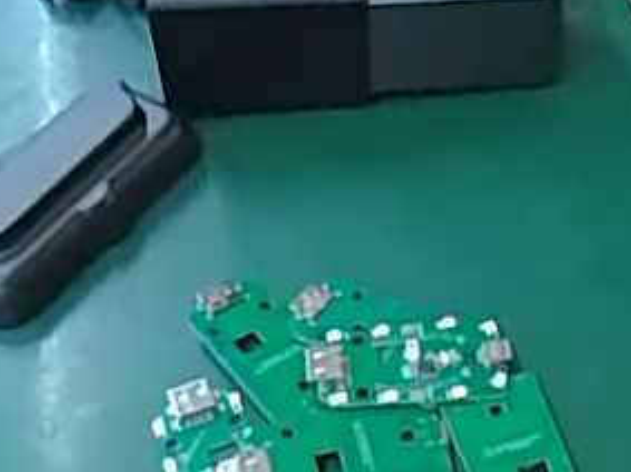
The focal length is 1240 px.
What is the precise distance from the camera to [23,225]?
43.0 centimetres

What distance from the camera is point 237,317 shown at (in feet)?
1.377

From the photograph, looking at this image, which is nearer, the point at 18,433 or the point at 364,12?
the point at 18,433

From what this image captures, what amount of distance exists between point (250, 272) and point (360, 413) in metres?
0.072

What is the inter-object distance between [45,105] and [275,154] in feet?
0.324

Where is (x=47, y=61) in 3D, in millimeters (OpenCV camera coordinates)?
(-111, -73, 527)

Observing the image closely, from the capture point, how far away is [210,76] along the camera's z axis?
1.586 ft

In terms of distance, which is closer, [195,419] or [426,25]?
[195,419]

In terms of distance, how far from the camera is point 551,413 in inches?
15.02

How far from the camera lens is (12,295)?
1.397ft

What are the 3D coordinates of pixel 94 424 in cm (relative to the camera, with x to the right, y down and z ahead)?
(-7.0, 6.0, 40.3)

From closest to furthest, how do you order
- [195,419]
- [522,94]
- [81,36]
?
[195,419]
[522,94]
[81,36]

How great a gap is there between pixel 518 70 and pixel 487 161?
0.041 meters

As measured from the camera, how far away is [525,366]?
0.394 metres

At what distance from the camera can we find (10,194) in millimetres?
439

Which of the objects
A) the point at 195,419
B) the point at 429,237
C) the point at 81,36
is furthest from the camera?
the point at 81,36

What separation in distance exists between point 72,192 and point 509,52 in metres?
0.173

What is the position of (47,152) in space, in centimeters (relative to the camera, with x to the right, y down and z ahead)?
(-9.7, -3.0, 45.9)

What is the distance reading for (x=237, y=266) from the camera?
0.436m

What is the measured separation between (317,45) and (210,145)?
0.057 meters

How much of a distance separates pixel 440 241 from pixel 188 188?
98 millimetres

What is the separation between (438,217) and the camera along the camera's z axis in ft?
1.479
